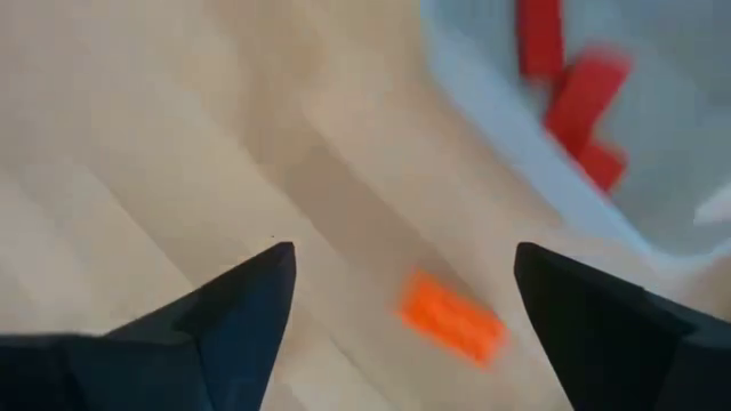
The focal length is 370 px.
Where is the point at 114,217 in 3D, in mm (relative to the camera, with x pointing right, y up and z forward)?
(-191, -11, 279)

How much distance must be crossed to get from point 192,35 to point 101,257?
0.187 m

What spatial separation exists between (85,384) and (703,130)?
321mm

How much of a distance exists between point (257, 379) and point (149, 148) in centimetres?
25.6

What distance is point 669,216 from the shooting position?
0.705ft

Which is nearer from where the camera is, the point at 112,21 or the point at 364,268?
the point at 364,268

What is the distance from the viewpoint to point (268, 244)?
0.891 ft

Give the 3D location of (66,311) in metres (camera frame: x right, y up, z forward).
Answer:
(-0.224, -0.081, 0.273)

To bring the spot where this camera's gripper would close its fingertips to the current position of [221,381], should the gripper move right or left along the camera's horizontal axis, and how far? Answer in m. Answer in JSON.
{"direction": "left", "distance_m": 0.037}

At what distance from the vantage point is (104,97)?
0.290m

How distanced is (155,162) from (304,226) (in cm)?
12.7

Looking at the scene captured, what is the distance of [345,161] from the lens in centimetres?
27.6

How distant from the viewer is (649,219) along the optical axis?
0.223 metres

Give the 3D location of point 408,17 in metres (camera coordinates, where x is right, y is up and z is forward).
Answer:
(0.034, 0.144, 0.286)

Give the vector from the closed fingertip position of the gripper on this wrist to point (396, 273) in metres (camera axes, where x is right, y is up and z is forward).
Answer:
(0.013, -0.032, 0.156)

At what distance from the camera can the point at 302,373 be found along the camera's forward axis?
0.260 m

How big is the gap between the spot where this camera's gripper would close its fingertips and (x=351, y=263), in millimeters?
161

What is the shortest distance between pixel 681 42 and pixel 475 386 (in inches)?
10.37

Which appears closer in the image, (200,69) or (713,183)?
(713,183)

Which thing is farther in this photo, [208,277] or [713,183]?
[208,277]

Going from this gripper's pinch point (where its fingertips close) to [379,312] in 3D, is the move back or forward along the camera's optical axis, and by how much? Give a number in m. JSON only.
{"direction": "forward", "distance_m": 0.153}

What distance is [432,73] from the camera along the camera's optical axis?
280 mm

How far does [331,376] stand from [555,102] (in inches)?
9.78

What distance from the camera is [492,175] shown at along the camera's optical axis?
26.8 cm

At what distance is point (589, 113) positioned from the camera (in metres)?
0.248
